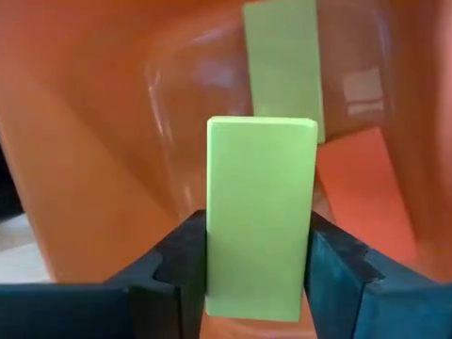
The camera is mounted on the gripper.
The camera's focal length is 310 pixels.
Query: Which side of the orange block at (356, 173), right or left, should a spoon go if it must sit between the orange block at (356, 173) and the green block at (259, 147) in the picture?
(A) left
(B) right
Result: A
Query: A vertical line sweeps across the photo from left to right. Which does it reach last, the orange block at (356, 173) or the green block at (259, 147)?
(A) the orange block
(B) the green block
Result: A
